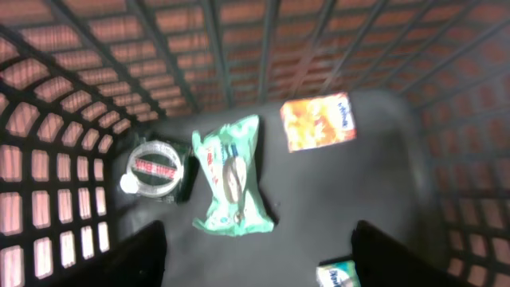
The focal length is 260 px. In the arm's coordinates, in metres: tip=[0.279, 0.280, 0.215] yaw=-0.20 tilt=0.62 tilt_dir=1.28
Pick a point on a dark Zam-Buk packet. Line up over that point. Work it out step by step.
Dark Zam-Buk packet: pixel (158, 178)
Going straight down, the gripper lands at: (243, 204)
Gap right in the picture ≈ -0.090 m
Gap up in the picture ≈ 0.026 m
Picture right, in the arm's axes = (cos(yaw), sin(yaw)) = (cos(-0.20), sin(-0.20)) = (0.980, -0.199)
Picture up, in the arm's axes = (-sin(yaw), cos(yaw)) = (0.199, 0.980)
Move = gap right · picture right + gap up · picture up = -0.090 · (0.980, -0.199) + 0.026 · (0.199, 0.980) = (-0.083, 0.043) m
Target = tip + move = (0.279, 0.280) + (-0.083, 0.043) = (0.196, 0.323) m
Length of the move = √((-0.083)² + 0.043²) = 0.093 m
Lined up already (within 0.02 m)? 0.093 ≥ 0.02, so no
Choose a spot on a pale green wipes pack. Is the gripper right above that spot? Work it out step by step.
Pale green wipes pack: pixel (237, 218)
Going straight down, the gripper lands at: (243, 204)
Gap right in the picture ≈ -0.006 m
Gap up in the picture ≈ -0.012 m
Picture right, in the arm's axes = (cos(yaw), sin(yaw)) = (cos(-0.20), sin(-0.20)) = (0.980, -0.199)
Picture up, in the arm's axes = (-sin(yaw), cos(yaw)) = (0.199, 0.980)
Move = gap right · picture right + gap up · picture up = -0.006 · (0.980, -0.199) + (-0.012) · (0.199, 0.980) = (-0.008, -0.011) m
Target = tip + move = (0.279, 0.280) + (-0.008, -0.011) = (0.271, 0.269) m
Length of the move = √((-0.008)² + (-0.011)²) = 0.014 m
Lined up (within 0.02 m)? 0.014 < 0.02, so yes
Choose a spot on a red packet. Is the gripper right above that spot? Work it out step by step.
Red packet: pixel (317, 119)
Going straight down, the gripper lands at: (243, 204)
Gap right in the picture ≈ 0.078 m
Gap up in the picture ≈ 0.091 m
Picture right, in the arm's axes = (cos(yaw), sin(yaw)) = (cos(-0.20), sin(-0.20)) = (0.980, -0.199)
Picture up, in the arm's axes = (-sin(yaw), cos(yaw)) = (0.199, 0.980)
Move = gap right · picture right + gap up · picture up = 0.078 · (0.980, -0.199) + 0.091 · (0.199, 0.980) = (0.095, 0.074) m
Target = tip + move = (0.279, 0.280) + (0.095, 0.074) = (0.374, 0.354) m
Length of the move = √(0.095² + 0.074²) = 0.120 m
Lined up (within 0.02 m)? 0.120 ≥ 0.02, so no
